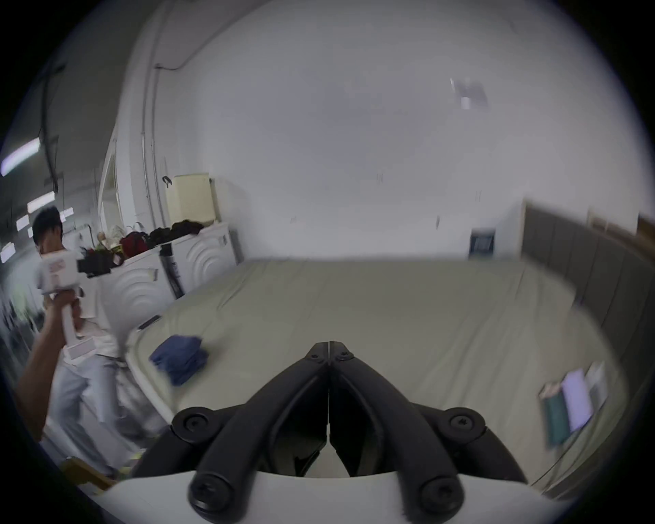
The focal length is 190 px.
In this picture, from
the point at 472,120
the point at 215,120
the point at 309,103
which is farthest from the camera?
the point at 215,120

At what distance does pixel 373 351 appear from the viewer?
0.48 m

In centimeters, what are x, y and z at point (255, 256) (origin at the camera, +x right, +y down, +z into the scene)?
(-64.8, -5.5, 165.0)

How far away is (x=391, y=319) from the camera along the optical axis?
0.59m

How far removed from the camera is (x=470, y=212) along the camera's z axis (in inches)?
36.72

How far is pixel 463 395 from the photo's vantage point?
0.937 feet

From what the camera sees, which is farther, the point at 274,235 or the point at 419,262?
the point at 274,235

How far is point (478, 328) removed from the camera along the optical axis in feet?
1.46

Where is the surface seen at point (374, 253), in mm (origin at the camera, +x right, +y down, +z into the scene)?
(308, -58, 1244)

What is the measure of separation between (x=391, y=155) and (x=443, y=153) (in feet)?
1.03

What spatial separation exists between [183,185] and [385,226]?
1585 millimetres

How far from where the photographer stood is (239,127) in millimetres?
1243

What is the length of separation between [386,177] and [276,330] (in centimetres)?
100.4

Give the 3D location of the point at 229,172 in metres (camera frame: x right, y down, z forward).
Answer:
(-0.863, -0.789, 1.439)

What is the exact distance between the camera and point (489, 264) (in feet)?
2.54

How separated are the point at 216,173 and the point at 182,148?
2.614 feet

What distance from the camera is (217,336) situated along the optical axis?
60.4 cm

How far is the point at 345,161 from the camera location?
1.10 meters

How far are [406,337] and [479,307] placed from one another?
1.003 feet

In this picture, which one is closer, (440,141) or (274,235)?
(440,141)

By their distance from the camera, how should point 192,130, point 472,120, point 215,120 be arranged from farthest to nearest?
point 192,130
point 215,120
point 472,120

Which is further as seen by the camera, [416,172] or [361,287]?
[416,172]

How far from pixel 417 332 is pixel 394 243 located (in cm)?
75.9
